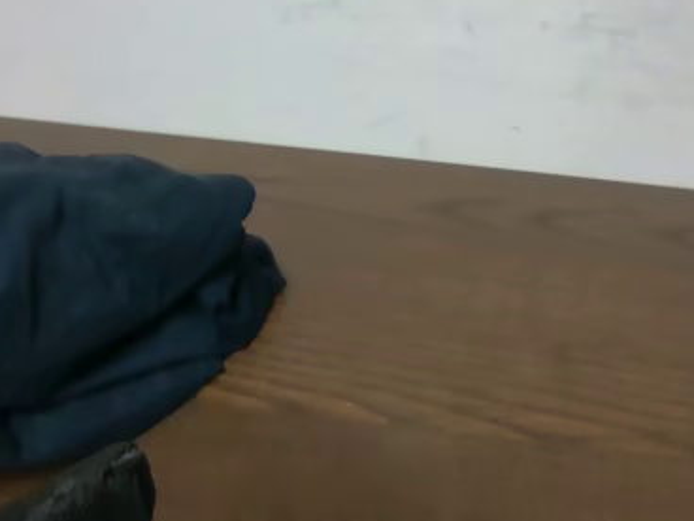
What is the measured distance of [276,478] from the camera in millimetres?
296

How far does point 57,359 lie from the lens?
0.888 ft

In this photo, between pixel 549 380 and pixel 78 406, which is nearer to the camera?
pixel 78 406

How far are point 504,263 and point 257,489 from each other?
0.25 metres

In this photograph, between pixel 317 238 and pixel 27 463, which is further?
pixel 317 238

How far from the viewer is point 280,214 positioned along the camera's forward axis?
51.8 centimetres

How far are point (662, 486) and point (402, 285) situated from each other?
0.21m

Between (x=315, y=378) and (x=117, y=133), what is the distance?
0.42 meters

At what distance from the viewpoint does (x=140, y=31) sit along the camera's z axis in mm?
613

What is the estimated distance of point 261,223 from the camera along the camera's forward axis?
50.2 centimetres

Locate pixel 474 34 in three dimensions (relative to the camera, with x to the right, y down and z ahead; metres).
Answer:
(0.116, -0.205, 0.544)

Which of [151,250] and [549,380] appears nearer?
[151,250]

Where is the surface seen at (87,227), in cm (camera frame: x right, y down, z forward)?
(-11.3, -1.5, 29.1)

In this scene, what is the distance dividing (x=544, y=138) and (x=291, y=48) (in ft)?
0.84

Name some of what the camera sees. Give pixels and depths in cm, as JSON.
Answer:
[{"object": "white wall", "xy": [589, 29], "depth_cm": 51.9}]

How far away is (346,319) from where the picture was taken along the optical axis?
0.40 metres

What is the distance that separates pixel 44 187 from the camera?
0.28 metres

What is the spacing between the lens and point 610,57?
0.53m
